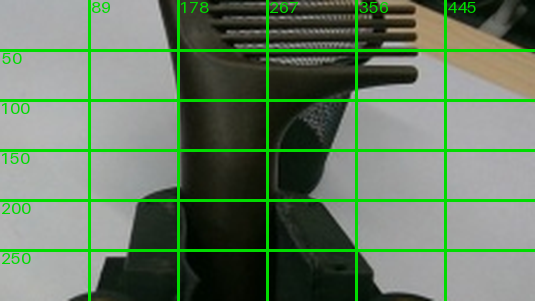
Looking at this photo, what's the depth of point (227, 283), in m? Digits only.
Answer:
0.088
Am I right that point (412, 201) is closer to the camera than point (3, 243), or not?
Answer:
No
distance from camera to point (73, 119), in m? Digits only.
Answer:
0.308
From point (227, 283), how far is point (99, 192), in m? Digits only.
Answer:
0.205
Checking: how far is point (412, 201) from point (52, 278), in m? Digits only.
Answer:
0.202
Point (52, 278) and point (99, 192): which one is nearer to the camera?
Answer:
point (52, 278)
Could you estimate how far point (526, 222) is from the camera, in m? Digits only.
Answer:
0.307
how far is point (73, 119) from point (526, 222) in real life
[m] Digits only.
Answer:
0.271
